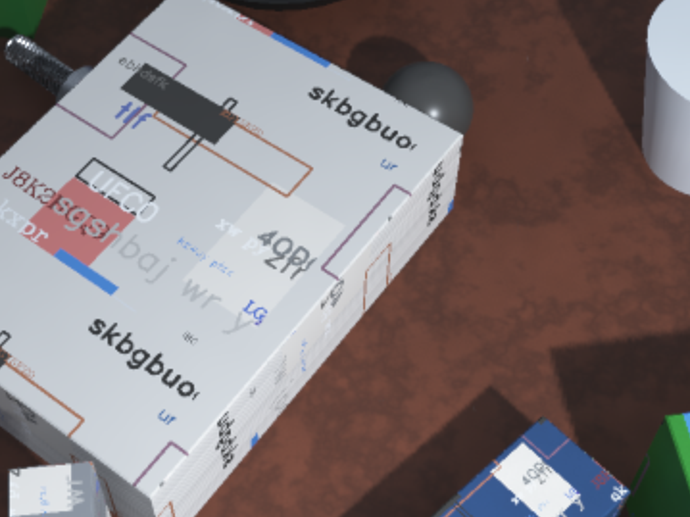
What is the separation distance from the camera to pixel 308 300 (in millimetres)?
550

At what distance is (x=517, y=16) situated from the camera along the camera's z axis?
2.332 feet

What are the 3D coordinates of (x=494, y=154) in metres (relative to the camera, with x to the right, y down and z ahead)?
(0.071, -0.050, 0.663)

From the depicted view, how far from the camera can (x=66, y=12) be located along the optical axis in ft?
2.328

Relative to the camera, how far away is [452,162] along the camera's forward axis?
1.987 feet

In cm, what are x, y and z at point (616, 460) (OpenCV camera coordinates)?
(11.1, 8.4, 57.9)

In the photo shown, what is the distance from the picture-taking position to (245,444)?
1.857 ft

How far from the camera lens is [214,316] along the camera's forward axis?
54.5cm

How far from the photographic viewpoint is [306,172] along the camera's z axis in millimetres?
584

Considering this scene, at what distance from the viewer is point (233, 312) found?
54.6 centimetres

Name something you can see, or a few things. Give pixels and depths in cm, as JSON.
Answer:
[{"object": "box", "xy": [172, 254], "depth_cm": 56.0}]
